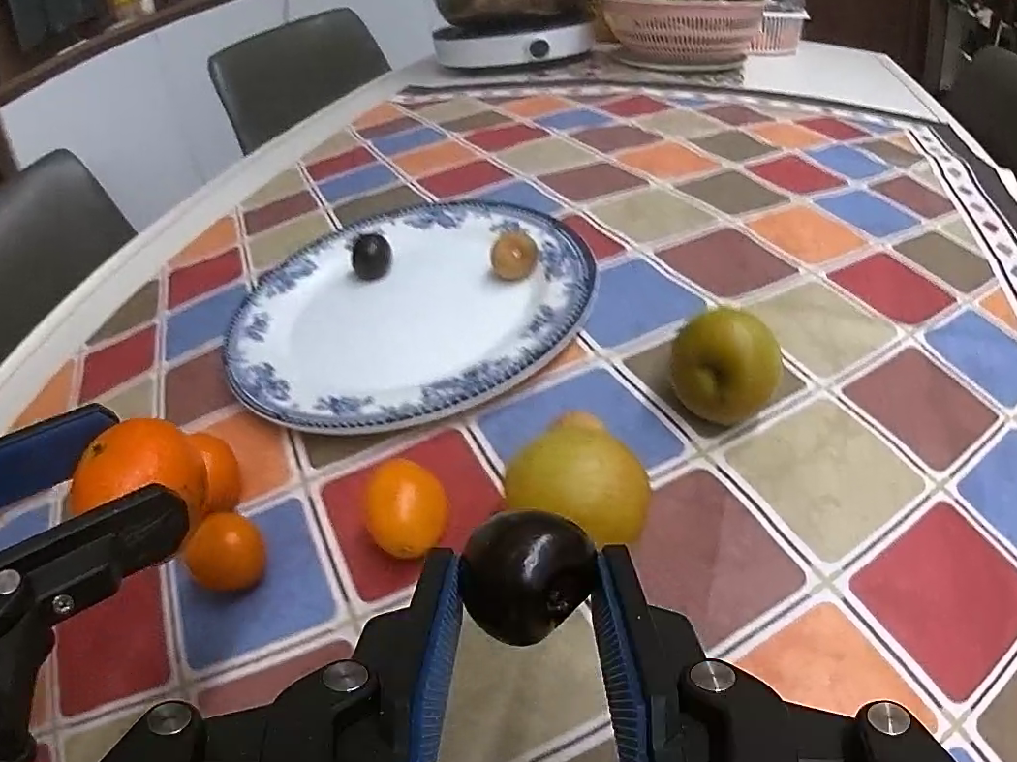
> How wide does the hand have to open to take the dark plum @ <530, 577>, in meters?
Around 0.027 meters across.
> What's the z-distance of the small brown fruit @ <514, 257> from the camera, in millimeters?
Roughly 331 millimeters.
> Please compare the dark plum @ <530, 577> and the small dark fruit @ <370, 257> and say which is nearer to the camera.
It's the dark plum.
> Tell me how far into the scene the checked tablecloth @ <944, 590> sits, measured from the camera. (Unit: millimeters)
About 178 millimeters from the camera.
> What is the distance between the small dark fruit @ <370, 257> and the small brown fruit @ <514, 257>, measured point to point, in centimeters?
Approximately 9.5 centimeters.
